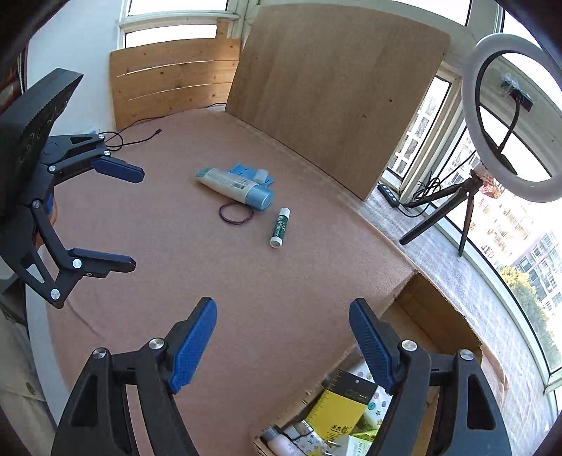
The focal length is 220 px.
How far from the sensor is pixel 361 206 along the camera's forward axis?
1.309ft

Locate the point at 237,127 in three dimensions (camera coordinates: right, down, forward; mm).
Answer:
(-125, -326, 539)

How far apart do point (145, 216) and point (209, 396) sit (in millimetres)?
269

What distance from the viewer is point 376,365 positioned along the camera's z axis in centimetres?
7.2

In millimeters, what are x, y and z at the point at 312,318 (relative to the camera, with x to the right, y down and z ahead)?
(36, 89, 242)

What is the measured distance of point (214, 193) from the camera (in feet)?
1.14

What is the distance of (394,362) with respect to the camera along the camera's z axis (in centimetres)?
6.3

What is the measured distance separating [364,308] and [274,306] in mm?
159

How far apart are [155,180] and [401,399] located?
0.44 m

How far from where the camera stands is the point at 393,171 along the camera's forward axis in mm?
476

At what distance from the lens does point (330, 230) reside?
33.8cm

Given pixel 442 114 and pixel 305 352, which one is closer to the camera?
pixel 305 352

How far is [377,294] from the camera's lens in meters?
0.28

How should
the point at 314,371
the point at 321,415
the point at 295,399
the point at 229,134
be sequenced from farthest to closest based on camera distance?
the point at 229,134, the point at 314,371, the point at 295,399, the point at 321,415

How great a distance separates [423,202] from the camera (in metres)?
0.39

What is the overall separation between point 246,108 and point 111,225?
0.50 m

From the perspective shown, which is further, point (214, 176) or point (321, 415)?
point (214, 176)

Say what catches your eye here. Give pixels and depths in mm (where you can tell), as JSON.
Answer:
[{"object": "tripod", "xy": [438, 214], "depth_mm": 308}, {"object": "ring light", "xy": [513, 116]}, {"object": "thin cable", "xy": [142, 141]}]
